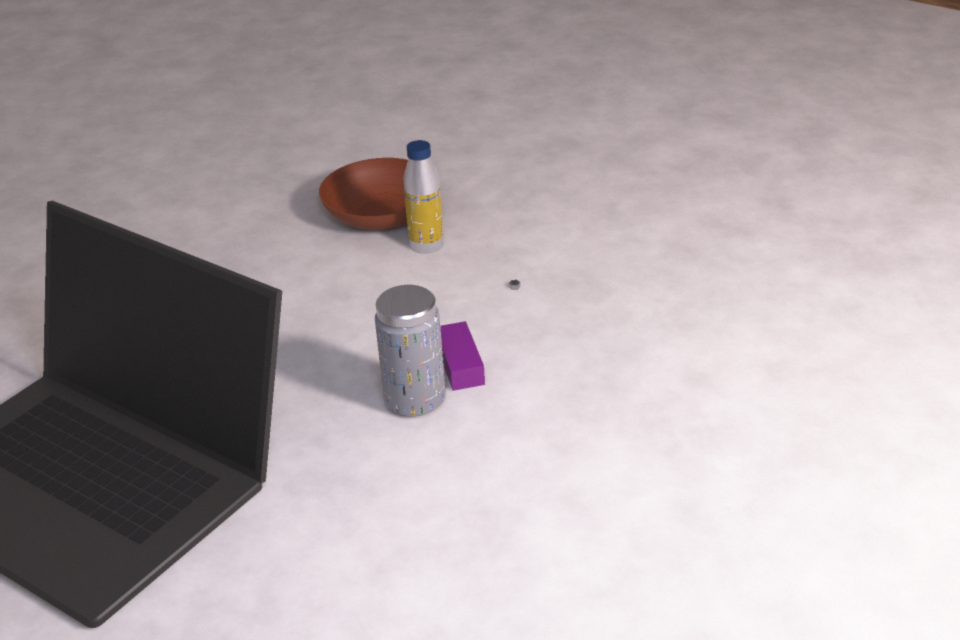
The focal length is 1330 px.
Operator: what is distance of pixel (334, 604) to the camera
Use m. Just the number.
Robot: 1.24
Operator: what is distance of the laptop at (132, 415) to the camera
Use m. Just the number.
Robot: 1.46
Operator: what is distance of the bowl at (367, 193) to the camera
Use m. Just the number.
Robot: 1.85
